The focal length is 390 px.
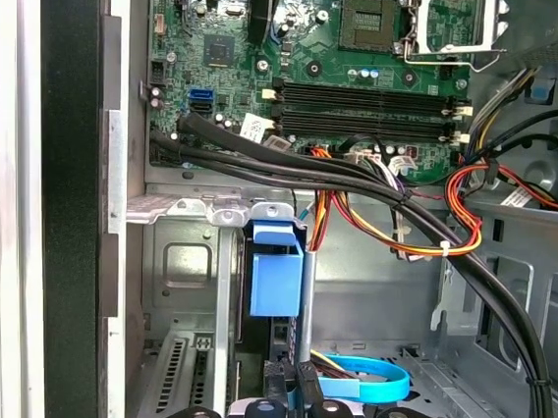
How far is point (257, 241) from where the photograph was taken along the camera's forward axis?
0.510 ft

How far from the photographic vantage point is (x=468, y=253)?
23.6cm

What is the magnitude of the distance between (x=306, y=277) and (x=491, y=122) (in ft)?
0.757

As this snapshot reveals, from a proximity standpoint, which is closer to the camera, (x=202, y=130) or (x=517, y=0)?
(x=202, y=130)

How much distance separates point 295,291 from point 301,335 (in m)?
0.025

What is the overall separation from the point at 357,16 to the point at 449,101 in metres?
0.095

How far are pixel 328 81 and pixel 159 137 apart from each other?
132 mm

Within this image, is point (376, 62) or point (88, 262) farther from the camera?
point (376, 62)

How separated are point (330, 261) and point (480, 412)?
14.8cm

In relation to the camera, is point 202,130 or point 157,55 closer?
point 202,130

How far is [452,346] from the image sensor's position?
31.8cm

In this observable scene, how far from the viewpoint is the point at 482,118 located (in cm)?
30.6

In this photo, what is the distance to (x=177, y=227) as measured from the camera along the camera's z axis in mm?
305

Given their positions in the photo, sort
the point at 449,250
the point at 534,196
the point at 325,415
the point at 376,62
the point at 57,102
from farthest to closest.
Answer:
the point at 376,62, the point at 534,196, the point at 449,250, the point at 57,102, the point at 325,415

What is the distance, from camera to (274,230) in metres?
0.154

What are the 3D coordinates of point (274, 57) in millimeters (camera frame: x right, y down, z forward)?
(-3, -112, 289)

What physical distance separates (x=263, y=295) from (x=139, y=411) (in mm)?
111

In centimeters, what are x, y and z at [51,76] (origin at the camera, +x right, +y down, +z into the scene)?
(-7.6, -4.4, 12.7)

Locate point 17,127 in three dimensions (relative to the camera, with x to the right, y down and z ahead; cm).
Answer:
(-19.9, -6.2, 28.8)

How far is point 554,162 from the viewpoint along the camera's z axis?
0.337 m

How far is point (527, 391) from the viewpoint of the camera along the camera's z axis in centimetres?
24.0

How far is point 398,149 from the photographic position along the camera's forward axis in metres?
0.298

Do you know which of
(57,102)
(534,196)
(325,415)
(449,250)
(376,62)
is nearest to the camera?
(325,415)
